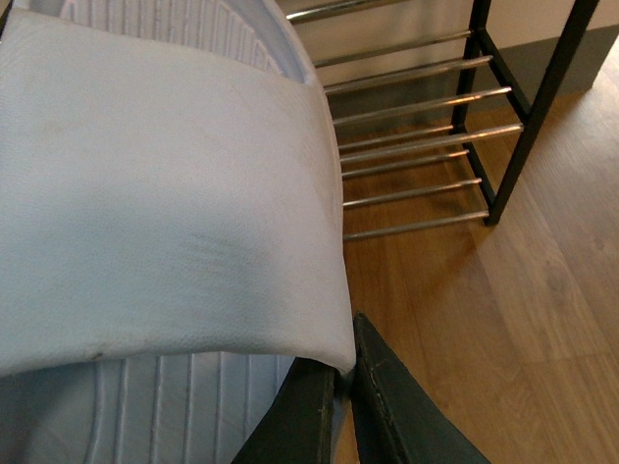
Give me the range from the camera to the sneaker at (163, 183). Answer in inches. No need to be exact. 3 inches
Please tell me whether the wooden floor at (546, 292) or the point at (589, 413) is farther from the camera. the wooden floor at (546, 292)
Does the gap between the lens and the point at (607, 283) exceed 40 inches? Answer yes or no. no
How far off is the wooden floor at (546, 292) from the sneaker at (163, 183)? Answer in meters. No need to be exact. 0.58 meters
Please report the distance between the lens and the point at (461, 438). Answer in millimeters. 61 millimeters
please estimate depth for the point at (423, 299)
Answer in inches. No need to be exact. 21 inches
